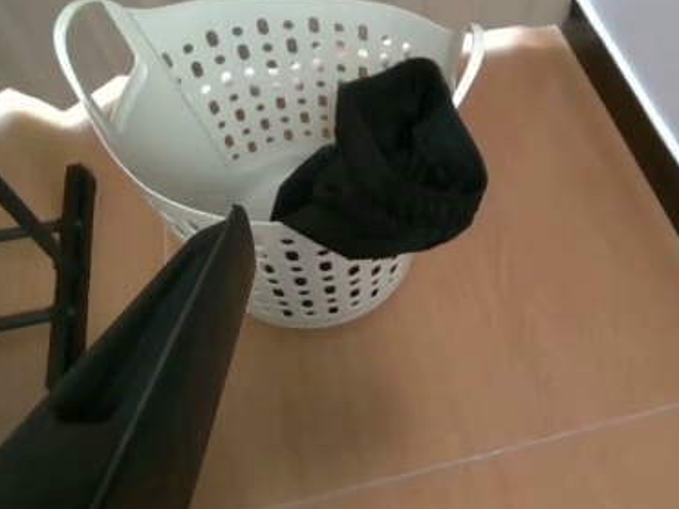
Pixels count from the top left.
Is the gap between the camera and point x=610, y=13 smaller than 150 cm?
yes
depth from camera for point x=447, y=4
110.3 cm
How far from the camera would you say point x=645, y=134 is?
96.7 cm
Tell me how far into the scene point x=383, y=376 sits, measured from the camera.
82.6 cm
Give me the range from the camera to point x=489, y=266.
90.3 cm
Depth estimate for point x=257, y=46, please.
85.8 cm
